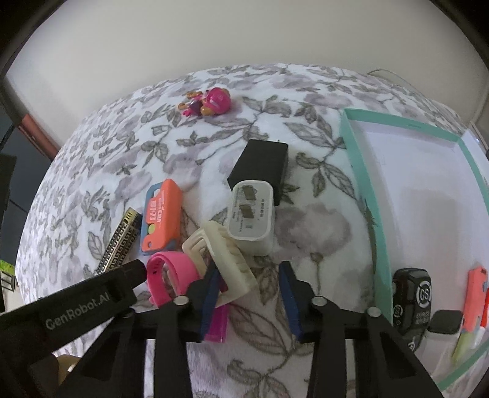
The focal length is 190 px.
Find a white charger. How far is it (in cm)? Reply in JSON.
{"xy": [250, 224], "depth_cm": 11.5}
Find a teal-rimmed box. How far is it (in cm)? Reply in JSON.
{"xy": [382, 277], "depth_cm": 10.3}
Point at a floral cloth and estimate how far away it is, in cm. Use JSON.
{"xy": [133, 144], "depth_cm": 25.2}
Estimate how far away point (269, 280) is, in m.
0.138
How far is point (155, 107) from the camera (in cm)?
29.9
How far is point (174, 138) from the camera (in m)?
0.230
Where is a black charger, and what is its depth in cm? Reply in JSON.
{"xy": [263, 160], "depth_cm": 15.1}
